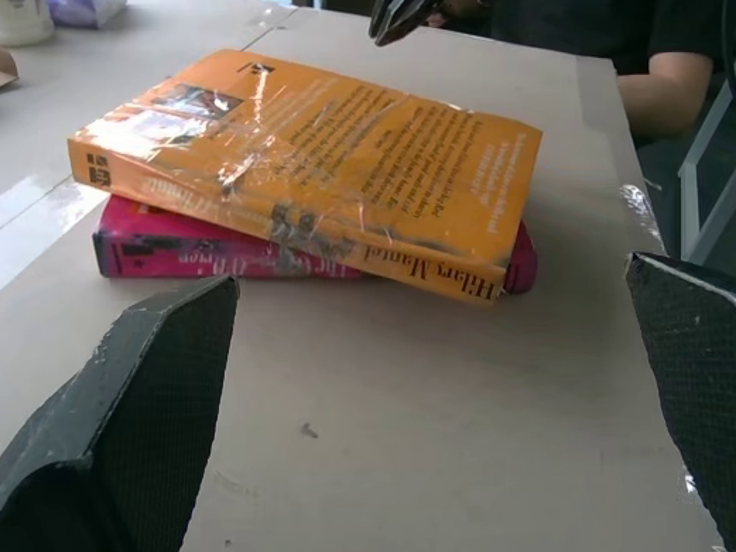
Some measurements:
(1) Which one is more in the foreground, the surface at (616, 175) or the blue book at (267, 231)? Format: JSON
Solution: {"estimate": null}
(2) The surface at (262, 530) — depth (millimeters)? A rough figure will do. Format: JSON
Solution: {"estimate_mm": 191}
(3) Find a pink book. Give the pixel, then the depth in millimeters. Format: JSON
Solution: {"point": [185, 253], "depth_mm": 269}
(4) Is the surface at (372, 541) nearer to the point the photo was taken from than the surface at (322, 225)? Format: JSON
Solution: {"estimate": true}
